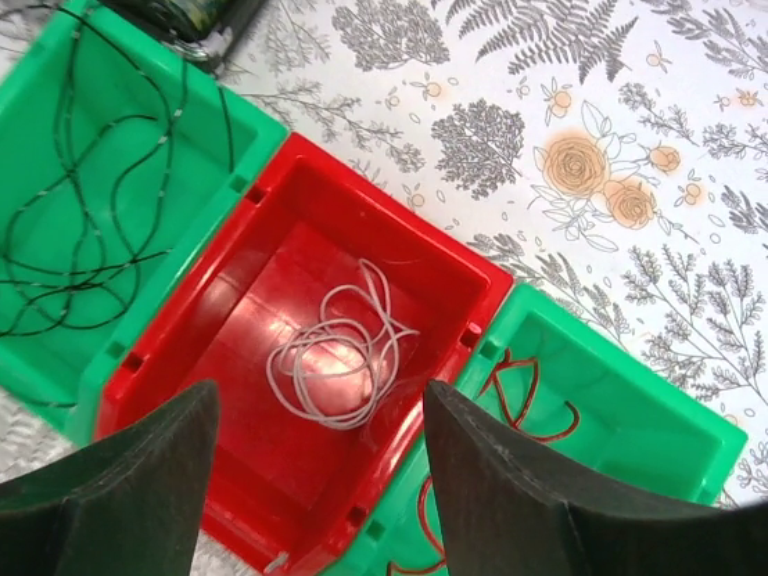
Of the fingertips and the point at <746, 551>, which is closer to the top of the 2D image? the fingertips
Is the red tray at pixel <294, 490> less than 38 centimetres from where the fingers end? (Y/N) Y
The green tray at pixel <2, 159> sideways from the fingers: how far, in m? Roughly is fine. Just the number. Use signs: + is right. -0.15
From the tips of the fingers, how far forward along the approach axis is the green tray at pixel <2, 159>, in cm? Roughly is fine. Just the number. 14
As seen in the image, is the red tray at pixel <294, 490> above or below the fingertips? below
